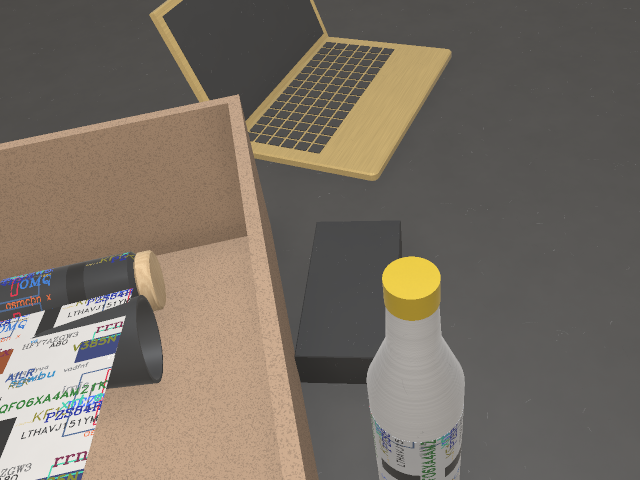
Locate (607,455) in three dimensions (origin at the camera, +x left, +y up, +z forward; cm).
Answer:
(-21.8, -16.3, 48.8)

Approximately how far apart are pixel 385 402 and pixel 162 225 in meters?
0.380

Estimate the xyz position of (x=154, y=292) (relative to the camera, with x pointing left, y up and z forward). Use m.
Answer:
(0.156, -0.050, 0.607)

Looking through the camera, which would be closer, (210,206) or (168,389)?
(168,389)

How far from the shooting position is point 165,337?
2.037 ft

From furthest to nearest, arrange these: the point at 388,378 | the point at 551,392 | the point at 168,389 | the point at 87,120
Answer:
the point at 87,120 → the point at 168,389 → the point at 551,392 → the point at 388,378

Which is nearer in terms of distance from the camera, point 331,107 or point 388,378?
point 388,378

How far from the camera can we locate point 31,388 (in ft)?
1.623

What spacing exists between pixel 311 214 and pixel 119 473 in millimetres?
336

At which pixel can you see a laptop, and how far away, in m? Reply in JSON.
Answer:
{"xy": [301, 80], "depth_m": 0.919}

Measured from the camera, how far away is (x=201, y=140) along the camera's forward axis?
61.8 centimetres

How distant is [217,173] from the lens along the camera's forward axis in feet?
2.123

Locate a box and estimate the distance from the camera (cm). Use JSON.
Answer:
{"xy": [345, 300], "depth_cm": 57.8}

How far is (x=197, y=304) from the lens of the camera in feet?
2.121

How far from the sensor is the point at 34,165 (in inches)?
23.76

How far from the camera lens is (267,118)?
857 mm

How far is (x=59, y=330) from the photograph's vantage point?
54.8 cm

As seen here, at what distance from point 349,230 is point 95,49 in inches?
27.41

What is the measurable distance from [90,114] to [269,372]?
2.303 feet
